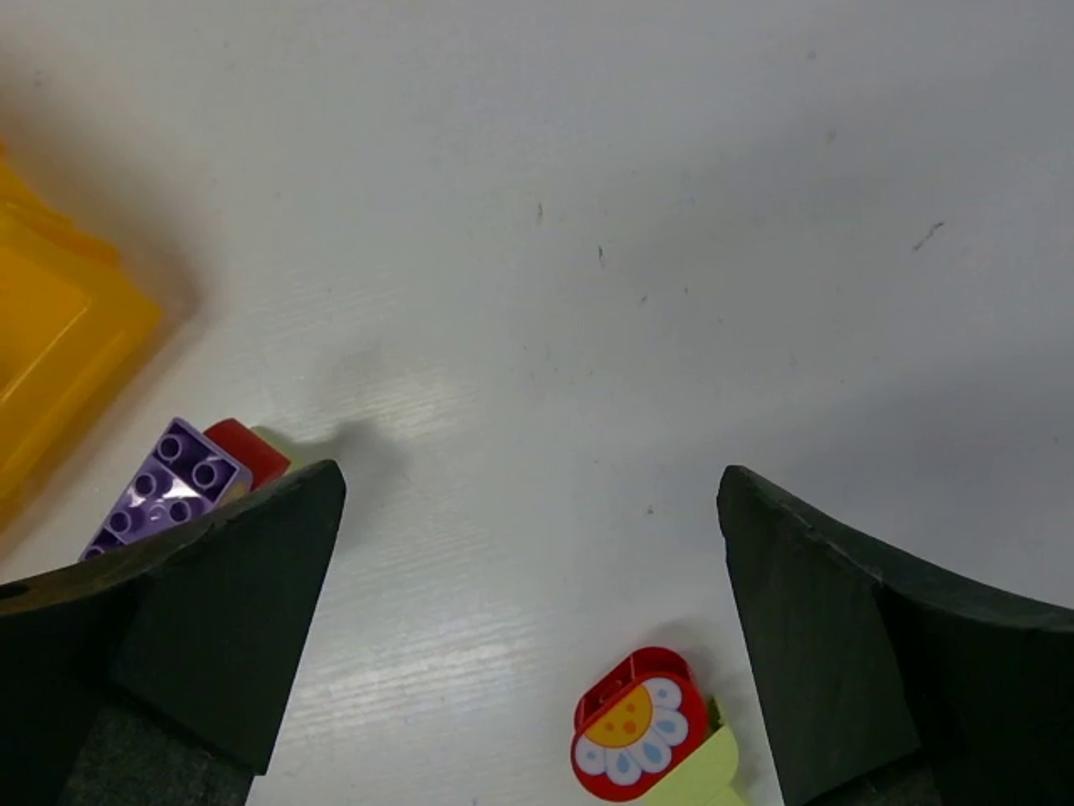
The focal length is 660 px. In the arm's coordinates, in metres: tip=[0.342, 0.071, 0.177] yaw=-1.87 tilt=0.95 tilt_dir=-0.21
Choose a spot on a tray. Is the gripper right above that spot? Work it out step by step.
Tray: pixel (67, 336)
Where the gripper would land: (585, 461)
Offset right in the image ≈ -0.226 m
Offset up in the image ≈ 0.056 m
Image right, in the arm's axes = (cos(yaw), sin(yaw)) = (cos(-1.87), sin(-1.87)) = (-0.295, -0.956)
Image up, in the arm's axes = (-sin(yaw), cos(yaw)) = (0.956, -0.295)
Move = offset right × image right + offset up × image up = -0.226 × (-0.295, -0.956) + 0.056 × (0.956, -0.295) = (0.120, 0.200) m
Target = tip + move = (0.342, 0.071) + (0.120, 0.200) = (0.462, 0.271) m
Length of the move = √(0.120² + 0.200²) = 0.233 m
Lined up (within 0.02 m)? 0.233 ≥ 0.02, so no
